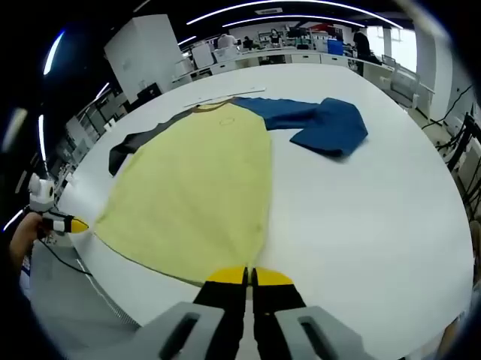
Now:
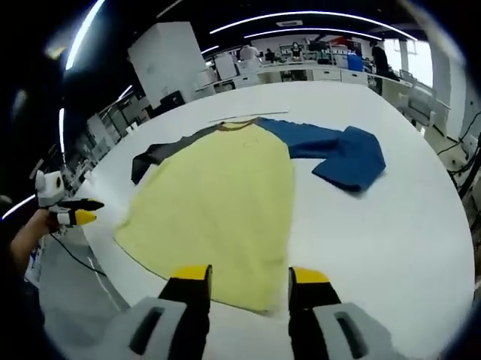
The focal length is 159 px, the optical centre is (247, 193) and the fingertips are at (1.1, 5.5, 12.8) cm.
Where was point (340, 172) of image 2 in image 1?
[320, 139]
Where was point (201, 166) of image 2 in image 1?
[176, 147]
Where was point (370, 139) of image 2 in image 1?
[349, 108]
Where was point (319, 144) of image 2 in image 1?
[296, 115]
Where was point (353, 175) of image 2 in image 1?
[333, 141]
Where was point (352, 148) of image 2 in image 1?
[330, 117]
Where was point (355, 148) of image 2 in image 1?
[334, 117]
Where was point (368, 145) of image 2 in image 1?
[348, 114]
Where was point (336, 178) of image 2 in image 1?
[315, 145]
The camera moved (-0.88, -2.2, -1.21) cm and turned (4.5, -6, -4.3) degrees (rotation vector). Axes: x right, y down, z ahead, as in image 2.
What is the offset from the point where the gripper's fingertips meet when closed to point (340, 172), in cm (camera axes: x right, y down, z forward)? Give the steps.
Same point in image 1: (320, 139)
Lens distortion: too large to triangulate
Depth by eye ≈ 21.1 cm
Right of the camera ≈ 14.3 cm
Down from the camera ≈ -3.3 cm
From the fingertips = (right, down, depth) - fingertips = (14.3, -3.3, 21.1) - (1.1, 5.5, 12.8) = (13.2, -8.8, 8.3) cm
Between the fingers? no
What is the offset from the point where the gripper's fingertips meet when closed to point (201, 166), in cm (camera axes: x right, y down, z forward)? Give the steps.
Same point in image 1: (176, 147)
Lens distortion: small
Corrected for the turn = (176, 147) rotated by (-4.5, 6, 4.3) degrees = (199, 157)
Disparity in y = 157 - 166 = -9 px, too small to triangulate
Depth by eye ≈ 32.3 cm
Right of the camera ≈ -9.9 cm
Down from the camera ≈ -5.7 cm
From the fingertips = (right, down, depth) - fingertips = (-9.9, -5.7, 32.3) - (1.1, 5.5, 12.8) = (-11.0, -11.2, 19.5) cm
Between the fingers? no
